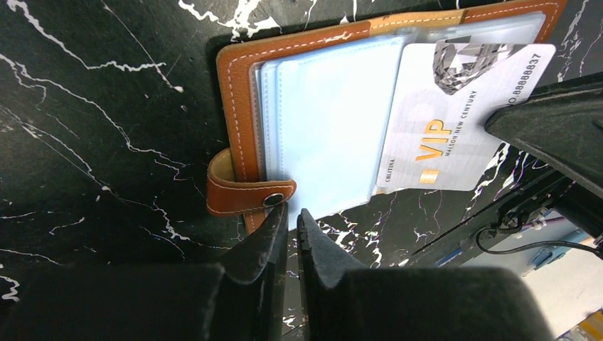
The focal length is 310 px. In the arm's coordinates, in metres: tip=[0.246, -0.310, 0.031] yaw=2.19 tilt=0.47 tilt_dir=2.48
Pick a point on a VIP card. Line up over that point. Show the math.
VIP card: pixel (441, 128)
Going straight down, the gripper lands at: (280, 193)
Error right in the image ≈ 0.074 m
Error up in the image ≈ 0.032 m
Image right, in the arm's axes = (cos(yaw), sin(yaw)) = (cos(2.19), sin(2.19)) = (-0.580, 0.814)
Image up, in the arm's axes = (-sin(yaw), cos(yaw)) = (-0.814, -0.580)
Move = error right × image right + error up × image up = 0.074 × (-0.580, 0.814) + 0.032 × (-0.814, -0.580) = (-0.069, 0.042) m
Target = tip + move = (0.246, -0.310) + (-0.069, 0.042) = (0.177, -0.268) m
Length of the move = √((-0.069)² + 0.042²) = 0.081 m
Lined up before moving (within 0.02 m)? 0.081 ≥ 0.02, so no
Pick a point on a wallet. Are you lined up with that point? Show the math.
Wallet: pixel (237, 99)
Going straight down, the gripper lands at: (280, 193)
Error right in the image ≈ -0.017 m
Error up in the image ≈ 0.060 m
Image right, in the arm's axes = (cos(yaw), sin(yaw)) = (cos(2.19), sin(2.19)) = (-0.580, 0.814)
Image up, in the arm's axes = (-sin(yaw), cos(yaw)) = (-0.814, -0.580)
Move = error right × image right + error up × image up = -0.017 × (-0.580, 0.814) + 0.060 × (-0.814, -0.580) = (-0.039, -0.049) m
Target = tip + move = (0.246, -0.310) + (-0.039, -0.049) = (0.207, -0.359) m
Length of the move = √((-0.039)² + (-0.049)²) = 0.063 m
Lined up (within 0.02 m)? 0.063 ≥ 0.02, so no
